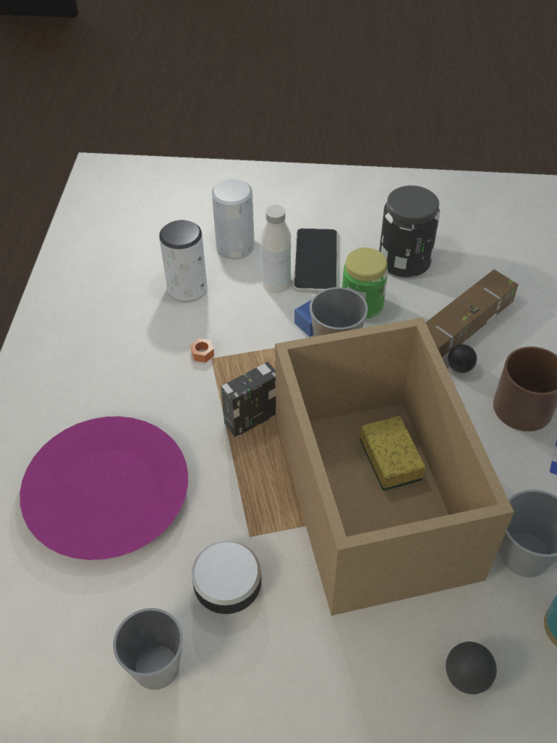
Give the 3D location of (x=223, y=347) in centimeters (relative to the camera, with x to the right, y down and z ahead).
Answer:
(-8.6, -3.8, 129.8)

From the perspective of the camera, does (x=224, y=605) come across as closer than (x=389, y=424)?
Yes

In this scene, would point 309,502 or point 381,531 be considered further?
point 309,502

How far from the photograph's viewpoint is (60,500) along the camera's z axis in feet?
3.68

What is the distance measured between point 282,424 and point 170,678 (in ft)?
1.18

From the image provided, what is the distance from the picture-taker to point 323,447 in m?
1.17

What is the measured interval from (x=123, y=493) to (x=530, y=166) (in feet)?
6.45

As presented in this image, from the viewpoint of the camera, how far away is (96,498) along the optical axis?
112.2 cm

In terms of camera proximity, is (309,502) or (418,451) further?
(418,451)

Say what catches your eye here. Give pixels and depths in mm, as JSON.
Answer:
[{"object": "can", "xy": [226, 577], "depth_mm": 1016}, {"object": "phone", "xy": [315, 260], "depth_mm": 1410}]

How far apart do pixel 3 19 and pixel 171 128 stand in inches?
39.65

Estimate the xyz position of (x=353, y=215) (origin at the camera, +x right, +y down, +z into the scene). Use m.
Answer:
(0.134, -0.278, 1.494)

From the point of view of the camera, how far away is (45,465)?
1145 mm

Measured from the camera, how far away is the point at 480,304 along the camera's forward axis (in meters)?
1.30

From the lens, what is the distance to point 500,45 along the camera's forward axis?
3.08 m

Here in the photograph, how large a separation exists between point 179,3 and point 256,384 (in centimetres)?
262.7

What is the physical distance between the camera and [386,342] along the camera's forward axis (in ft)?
3.62

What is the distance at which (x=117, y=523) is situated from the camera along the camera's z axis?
1.10 metres
